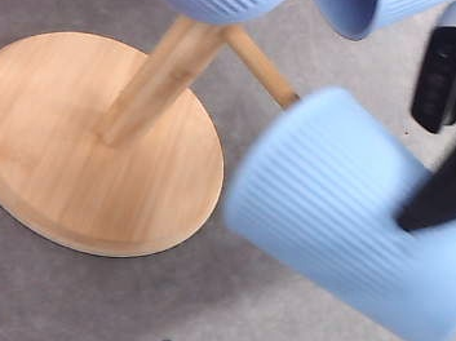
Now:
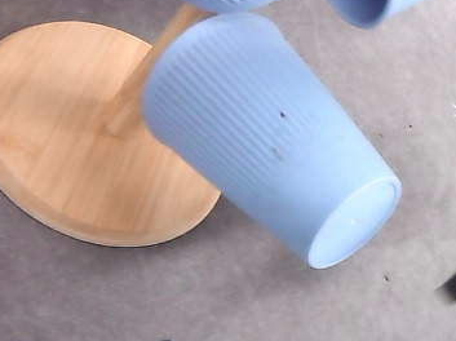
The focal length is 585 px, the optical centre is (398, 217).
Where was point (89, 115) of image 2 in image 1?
[85, 126]
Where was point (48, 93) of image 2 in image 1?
[44, 104]
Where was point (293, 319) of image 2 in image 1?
[291, 328]
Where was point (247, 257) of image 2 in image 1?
[244, 266]
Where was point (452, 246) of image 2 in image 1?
hidden
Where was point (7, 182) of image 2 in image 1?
[3, 193]
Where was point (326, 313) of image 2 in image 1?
[323, 321]
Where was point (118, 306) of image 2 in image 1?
[114, 317]
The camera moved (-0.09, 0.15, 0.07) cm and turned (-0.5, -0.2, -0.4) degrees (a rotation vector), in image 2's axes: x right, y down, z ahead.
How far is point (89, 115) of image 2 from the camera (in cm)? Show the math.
Match in image 1: (85, 126)
Lens distortion: small
Corrected for the turn = (85, 126) rotated by (0.5, 0.2, 0.4) degrees = (88, 119)
Disparity in y = 119 - 115 = 4 px, too small to triangulate
Depth: about 35.8 cm
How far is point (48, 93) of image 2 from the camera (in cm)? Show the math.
Match in image 1: (44, 104)
Lens distortion: small
Corrected for the turn = (44, 104) rotated by (0.5, 0.2, 0.4) degrees = (47, 96)
Disparity in y = 96 - 93 = 3 px, too small to triangulate
Depth: about 34.5 cm
